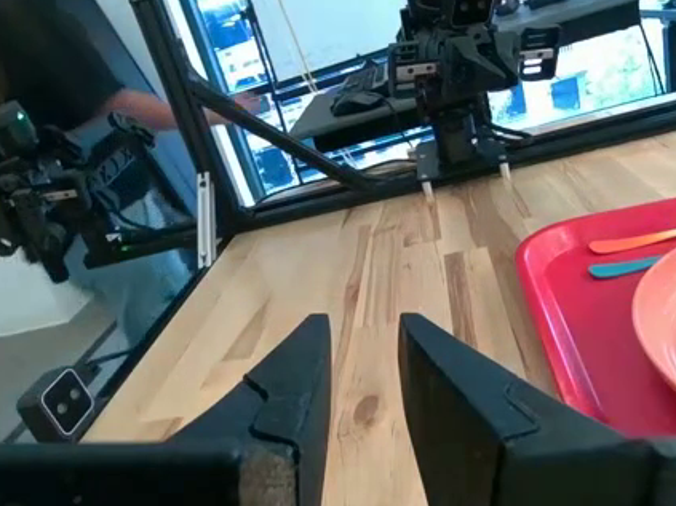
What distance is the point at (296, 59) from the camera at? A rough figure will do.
130 inches
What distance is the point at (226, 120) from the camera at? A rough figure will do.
31 inches
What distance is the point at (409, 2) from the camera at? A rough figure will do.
23 inches
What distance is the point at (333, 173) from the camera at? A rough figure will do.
31 inches
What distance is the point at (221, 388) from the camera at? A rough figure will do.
18 inches
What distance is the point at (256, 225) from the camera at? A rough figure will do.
32 inches
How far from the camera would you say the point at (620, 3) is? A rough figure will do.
40 inches
